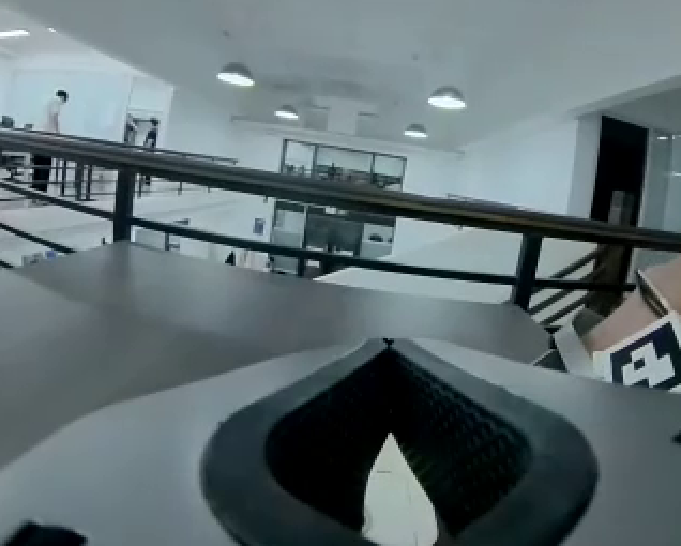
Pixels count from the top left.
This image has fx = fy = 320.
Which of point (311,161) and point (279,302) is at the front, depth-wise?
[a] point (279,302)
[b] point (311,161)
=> a
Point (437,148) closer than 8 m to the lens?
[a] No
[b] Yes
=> b
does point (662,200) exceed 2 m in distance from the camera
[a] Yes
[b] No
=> a
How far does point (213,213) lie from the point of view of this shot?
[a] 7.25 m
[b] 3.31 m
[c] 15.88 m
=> a
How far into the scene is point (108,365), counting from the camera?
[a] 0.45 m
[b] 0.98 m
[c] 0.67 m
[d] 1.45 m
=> a
